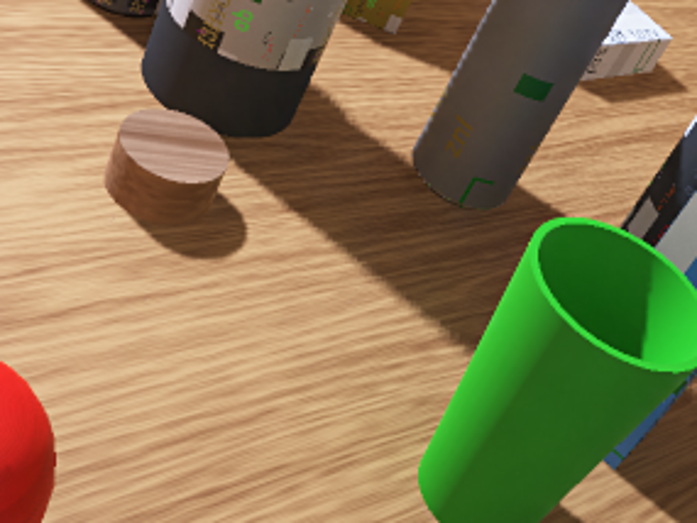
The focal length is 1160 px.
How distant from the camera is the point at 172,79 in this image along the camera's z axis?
518 mm

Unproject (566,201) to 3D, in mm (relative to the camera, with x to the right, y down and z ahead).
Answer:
(113, -31, 600)

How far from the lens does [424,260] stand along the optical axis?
519 millimetres

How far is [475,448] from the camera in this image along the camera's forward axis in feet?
1.280

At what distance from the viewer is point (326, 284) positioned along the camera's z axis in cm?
48.3

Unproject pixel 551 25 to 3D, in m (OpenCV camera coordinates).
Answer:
(0.087, -0.101, 0.488)

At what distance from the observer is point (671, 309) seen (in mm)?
387

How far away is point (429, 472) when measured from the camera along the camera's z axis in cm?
41.7

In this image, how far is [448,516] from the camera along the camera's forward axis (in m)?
0.412

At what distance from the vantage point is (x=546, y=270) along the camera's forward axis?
39.4 centimetres

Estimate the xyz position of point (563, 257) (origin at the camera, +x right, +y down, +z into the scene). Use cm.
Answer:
(7.3, -0.1, 39.3)

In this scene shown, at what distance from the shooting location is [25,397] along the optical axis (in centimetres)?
31.8
